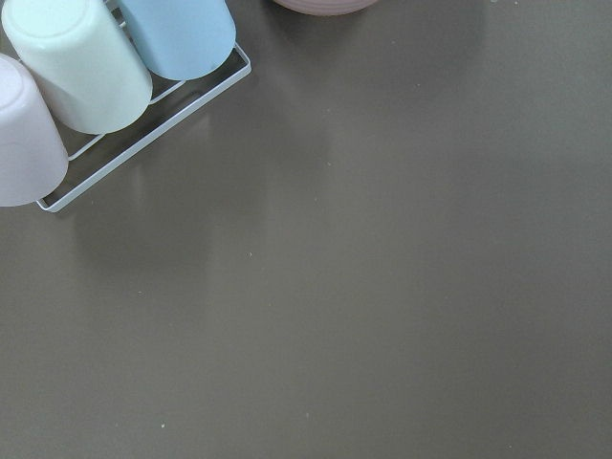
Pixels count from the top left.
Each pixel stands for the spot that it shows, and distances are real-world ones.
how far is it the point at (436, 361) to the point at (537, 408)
10.0 centimetres
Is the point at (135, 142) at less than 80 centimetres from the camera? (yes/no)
Yes
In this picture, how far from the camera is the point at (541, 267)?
41.1 centimetres
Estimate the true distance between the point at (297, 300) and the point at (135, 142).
20.6 centimetres
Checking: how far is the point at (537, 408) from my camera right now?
39.6 centimetres
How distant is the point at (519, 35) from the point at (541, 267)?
22.7 centimetres
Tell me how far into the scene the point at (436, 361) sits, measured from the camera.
39.7 centimetres
